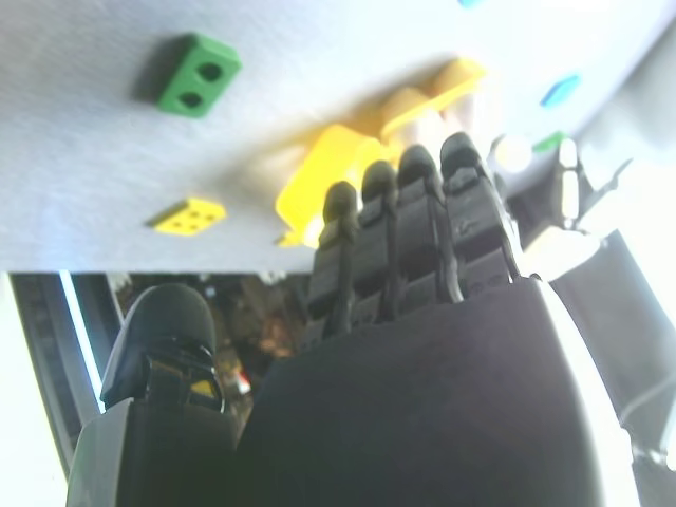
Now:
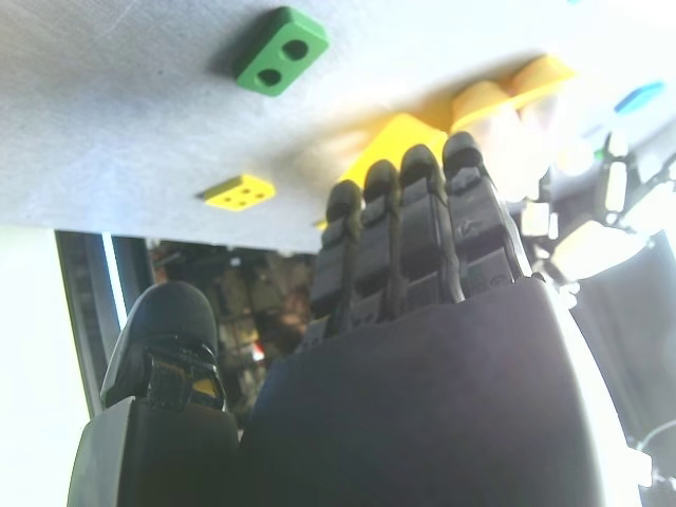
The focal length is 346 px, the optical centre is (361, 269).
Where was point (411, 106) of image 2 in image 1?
[341, 116]
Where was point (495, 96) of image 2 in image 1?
[418, 100]
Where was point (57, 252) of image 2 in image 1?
[13, 297]
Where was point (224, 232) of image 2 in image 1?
[182, 260]
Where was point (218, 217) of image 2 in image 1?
[172, 243]
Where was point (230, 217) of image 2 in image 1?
[185, 242]
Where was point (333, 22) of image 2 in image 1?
[242, 44]
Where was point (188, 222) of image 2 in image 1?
[142, 252]
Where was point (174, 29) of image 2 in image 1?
[87, 62]
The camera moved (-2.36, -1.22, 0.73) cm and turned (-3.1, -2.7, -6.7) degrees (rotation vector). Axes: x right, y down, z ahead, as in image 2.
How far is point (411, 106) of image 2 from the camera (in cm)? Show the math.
Same point in image 1: (341, 116)
Lens distortion: small
With the camera's turn undone = (341, 116) rotated by (3.1, 2.7, 6.7) degrees = (377, 93)
Shift in x = 377 − 411 = -34 px
Pixels from centre = 377 − 361 = 16 px
Depth = (focal length × move right − pixels from centre × move ahead) ÷ shift = (346 × (-2.36) − 16 × 0.73) ÷ (-34) = (-816.56 − 11.68) ÷ (-34) = -828.24 ÷ (-34) = 24.4 cm
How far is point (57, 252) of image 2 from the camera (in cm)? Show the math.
Same point in image 1: (13, 297)
Lens distortion: too large to triangulate
Depth ≈ 38.9 cm
